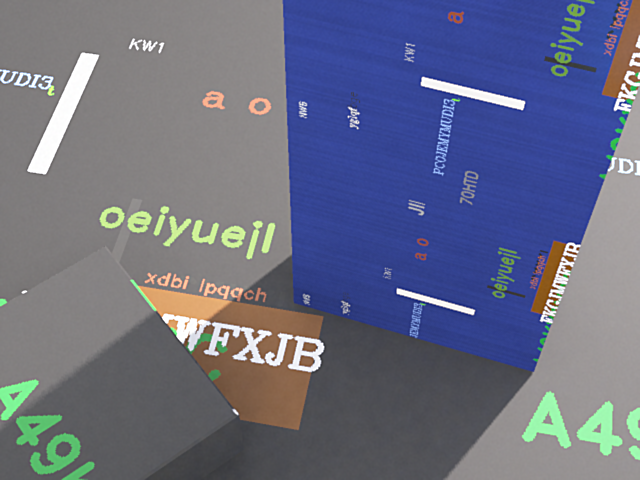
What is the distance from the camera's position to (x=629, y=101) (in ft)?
0.800

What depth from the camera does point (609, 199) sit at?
401mm

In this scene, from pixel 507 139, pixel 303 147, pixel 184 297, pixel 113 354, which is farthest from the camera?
pixel 184 297

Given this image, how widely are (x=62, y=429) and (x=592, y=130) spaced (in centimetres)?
18.1

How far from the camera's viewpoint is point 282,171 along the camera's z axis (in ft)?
1.343

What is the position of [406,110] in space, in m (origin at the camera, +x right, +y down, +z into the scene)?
(0.023, -0.035, 0.272)

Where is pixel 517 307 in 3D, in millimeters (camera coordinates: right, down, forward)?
(64, 22, 328)

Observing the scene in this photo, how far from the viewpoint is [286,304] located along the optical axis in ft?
1.223

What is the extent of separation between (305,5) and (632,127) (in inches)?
8.53

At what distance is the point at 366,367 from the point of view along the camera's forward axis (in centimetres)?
35.8

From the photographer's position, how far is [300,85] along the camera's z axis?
0.278 m

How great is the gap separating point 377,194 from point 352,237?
0.026 metres

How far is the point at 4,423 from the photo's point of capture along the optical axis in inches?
12.40

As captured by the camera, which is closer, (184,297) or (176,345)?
(176,345)

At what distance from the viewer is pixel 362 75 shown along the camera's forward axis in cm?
26.7

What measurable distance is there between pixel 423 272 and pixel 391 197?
0.037 m

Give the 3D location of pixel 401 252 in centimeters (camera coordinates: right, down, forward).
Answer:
(2.6, 0.4, 32.5)

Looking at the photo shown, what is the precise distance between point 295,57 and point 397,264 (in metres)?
0.089

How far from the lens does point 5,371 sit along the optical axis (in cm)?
32.5

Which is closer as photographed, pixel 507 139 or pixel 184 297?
pixel 507 139

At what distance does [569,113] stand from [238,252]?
166 mm

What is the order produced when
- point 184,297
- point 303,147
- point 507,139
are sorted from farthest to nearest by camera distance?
point 184,297 > point 303,147 > point 507,139

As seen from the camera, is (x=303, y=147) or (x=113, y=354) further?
(x=113, y=354)
